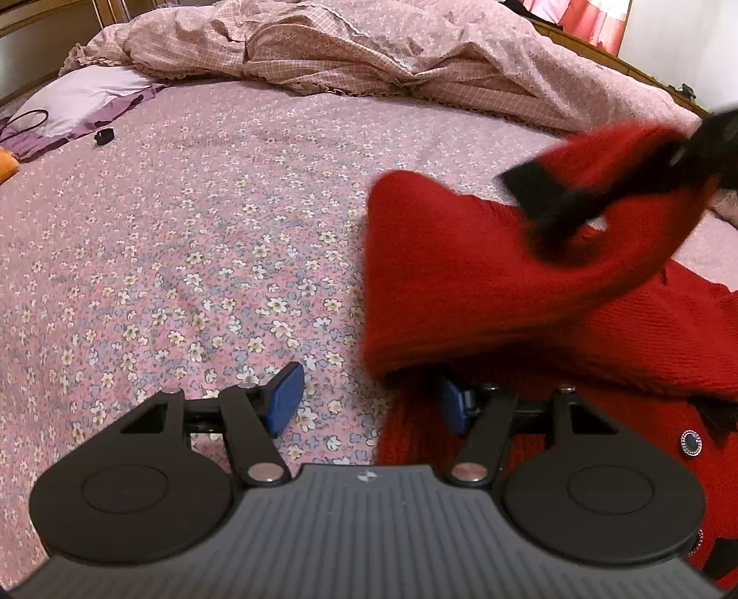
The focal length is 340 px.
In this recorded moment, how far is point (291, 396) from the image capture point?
124mm

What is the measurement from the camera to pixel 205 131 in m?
0.37

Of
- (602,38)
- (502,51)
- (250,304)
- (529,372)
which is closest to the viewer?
(529,372)

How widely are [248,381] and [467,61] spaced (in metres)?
0.56

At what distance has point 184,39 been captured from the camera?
47.8 cm

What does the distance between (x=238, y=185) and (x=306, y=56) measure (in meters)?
0.37

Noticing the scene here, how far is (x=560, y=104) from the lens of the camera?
1.575 feet

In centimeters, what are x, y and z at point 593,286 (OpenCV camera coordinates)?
(6.9, -0.1, 9.0)

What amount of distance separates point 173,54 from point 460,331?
2.448 feet

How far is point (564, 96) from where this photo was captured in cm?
47.8

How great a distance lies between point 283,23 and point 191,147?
1.051ft

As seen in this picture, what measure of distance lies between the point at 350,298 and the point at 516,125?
1.653 feet

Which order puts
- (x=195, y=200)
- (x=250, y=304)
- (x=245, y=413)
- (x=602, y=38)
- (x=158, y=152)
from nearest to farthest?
(x=245, y=413), (x=250, y=304), (x=195, y=200), (x=158, y=152), (x=602, y=38)

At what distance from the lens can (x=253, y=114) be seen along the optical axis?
1.406 ft

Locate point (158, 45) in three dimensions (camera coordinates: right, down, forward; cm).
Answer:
(-44.1, -51.3, 48.2)

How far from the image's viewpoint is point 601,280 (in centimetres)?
8.9

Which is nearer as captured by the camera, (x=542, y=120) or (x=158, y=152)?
(x=158, y=152)

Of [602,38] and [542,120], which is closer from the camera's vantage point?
[542,120]

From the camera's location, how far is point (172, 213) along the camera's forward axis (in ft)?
0.81

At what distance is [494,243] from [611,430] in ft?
0.31

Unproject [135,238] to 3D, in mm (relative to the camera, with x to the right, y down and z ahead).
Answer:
(-179, -40, 220)

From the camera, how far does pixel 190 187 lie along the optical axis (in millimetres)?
275

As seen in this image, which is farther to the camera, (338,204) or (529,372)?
(338,204)
